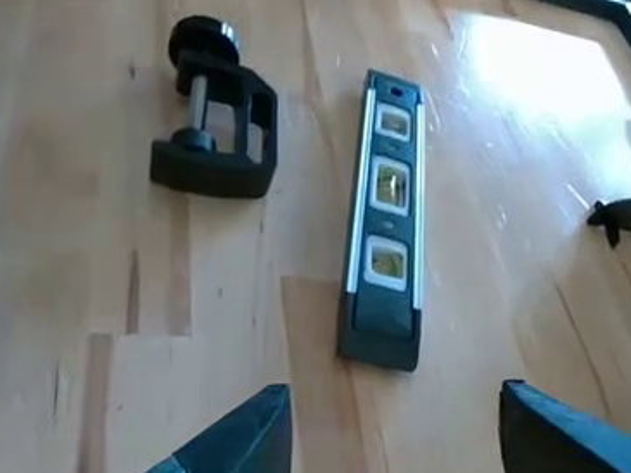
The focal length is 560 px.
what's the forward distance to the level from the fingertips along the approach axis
~207 millimeters.

